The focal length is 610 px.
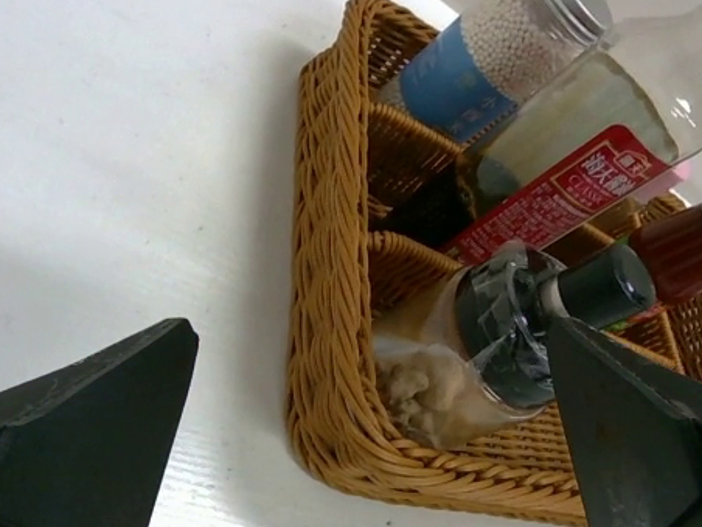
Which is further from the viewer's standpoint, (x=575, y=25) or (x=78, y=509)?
(x=575, y=25)

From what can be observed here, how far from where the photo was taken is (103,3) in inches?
12.64

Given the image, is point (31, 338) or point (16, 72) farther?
point (16, 72)

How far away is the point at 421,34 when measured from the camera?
387 mm

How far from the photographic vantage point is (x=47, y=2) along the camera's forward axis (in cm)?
30.1

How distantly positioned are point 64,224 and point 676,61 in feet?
0.840

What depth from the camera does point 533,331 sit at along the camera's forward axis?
203 mm

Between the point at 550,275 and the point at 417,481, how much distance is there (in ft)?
0.299

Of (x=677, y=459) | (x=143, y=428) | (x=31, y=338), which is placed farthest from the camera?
(x=31, y=338)

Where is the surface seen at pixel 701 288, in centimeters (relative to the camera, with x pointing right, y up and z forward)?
(20.3, -1.4, 33.8)

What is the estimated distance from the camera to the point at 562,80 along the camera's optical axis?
0.870 ft

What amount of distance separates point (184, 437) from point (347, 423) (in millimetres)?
69

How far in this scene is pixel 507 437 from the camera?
336mm

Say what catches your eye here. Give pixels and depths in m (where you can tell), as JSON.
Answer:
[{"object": "short dark-capped bottle", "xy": [480, 347], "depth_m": 0.213}, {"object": "woven brown wicker tray", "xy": [325, 255], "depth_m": 0.277}, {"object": "tall clear bottle", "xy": [586, 139]}]

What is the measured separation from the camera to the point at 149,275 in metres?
0.266

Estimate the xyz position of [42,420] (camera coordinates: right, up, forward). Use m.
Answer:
(-0.045, -0.023, 0.091)

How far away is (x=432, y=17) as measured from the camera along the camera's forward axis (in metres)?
0.549

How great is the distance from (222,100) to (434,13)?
29.5cm
